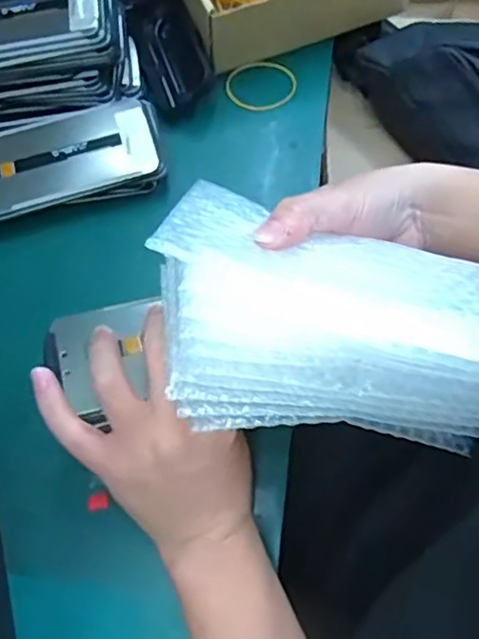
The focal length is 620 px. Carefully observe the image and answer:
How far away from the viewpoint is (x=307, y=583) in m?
0.398

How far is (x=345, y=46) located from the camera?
1.826ft

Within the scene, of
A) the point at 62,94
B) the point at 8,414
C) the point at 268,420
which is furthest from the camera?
the point at 62,94

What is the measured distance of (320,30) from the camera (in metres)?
0.522

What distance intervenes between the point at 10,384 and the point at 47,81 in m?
0.238

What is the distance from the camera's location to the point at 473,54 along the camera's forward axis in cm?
49.6

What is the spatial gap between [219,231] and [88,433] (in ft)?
0.405

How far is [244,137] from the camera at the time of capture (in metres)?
0.501

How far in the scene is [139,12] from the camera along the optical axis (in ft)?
1.750

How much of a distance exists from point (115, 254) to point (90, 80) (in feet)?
0.471

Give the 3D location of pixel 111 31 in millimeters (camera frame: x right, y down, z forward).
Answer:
(-99, -225, 471)

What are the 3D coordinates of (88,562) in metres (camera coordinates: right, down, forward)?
(-0.096, 0.153, 0.402)

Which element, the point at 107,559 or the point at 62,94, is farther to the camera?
the point at 62,94

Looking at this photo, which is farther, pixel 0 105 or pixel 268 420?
pixel 0 105

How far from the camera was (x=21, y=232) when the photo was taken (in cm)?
47.4

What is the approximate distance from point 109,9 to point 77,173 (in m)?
0.137

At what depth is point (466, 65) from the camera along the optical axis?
1.607ft

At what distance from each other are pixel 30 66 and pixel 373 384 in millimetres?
363

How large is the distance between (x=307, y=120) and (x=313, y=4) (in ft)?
0.296

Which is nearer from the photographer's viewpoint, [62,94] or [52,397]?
[52,397]

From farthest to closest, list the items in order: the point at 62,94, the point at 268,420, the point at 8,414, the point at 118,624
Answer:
1. the point at 62,94
2. the point at 8,414
3. the point at 118,624
4. the point at 268,420

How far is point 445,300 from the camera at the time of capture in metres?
0.304

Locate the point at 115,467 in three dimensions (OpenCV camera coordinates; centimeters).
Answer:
(-6.4, 7.5, 32.4)
